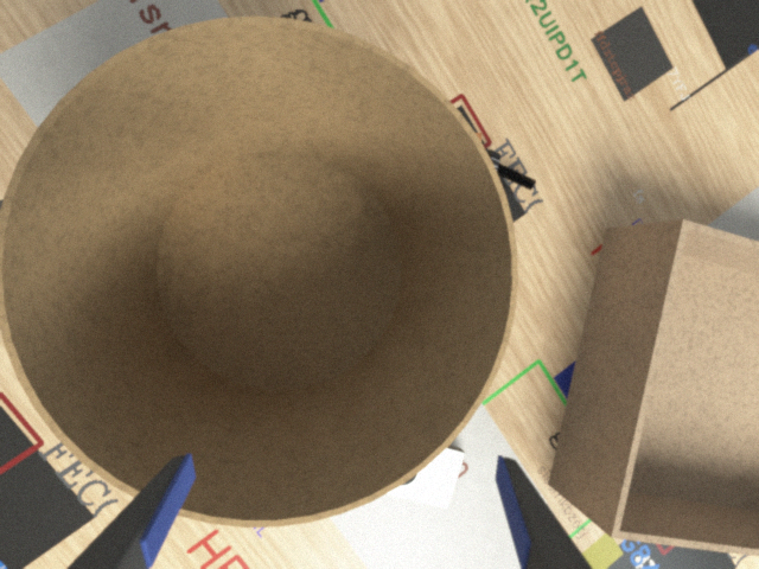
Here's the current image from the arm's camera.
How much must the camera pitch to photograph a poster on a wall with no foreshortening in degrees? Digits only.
79
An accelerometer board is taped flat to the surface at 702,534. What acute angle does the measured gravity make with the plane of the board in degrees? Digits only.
0
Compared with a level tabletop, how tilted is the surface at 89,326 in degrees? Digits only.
86
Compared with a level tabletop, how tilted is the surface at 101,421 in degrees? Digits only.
88
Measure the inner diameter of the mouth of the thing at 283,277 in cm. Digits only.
17.7
